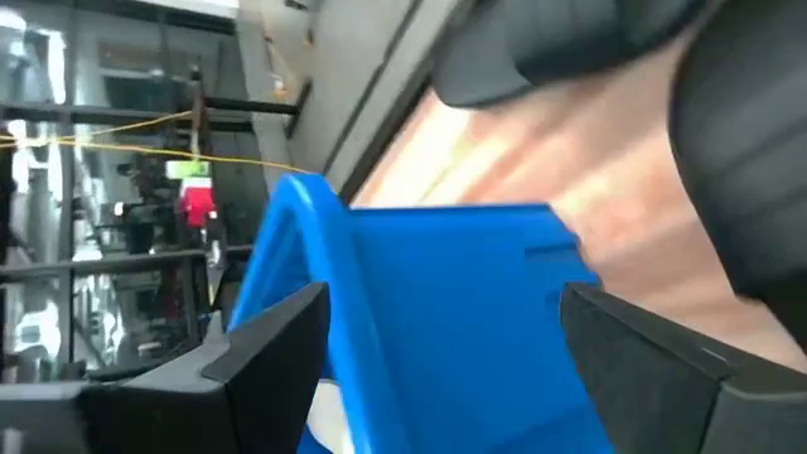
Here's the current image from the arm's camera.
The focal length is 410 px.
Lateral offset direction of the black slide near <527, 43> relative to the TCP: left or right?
right

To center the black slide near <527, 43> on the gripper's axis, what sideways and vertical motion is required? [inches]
right by 2.5 inches, up by 2.9 inches

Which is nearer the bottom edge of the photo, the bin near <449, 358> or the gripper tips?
the bin near <449, 358>

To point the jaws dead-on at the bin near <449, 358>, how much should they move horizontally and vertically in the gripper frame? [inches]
right by 0.3 inches, down by 2.8 inches

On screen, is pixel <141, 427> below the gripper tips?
yes

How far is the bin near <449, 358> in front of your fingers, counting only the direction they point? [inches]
about 2.5 inches

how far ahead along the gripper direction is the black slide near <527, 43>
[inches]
about 7.4 inches

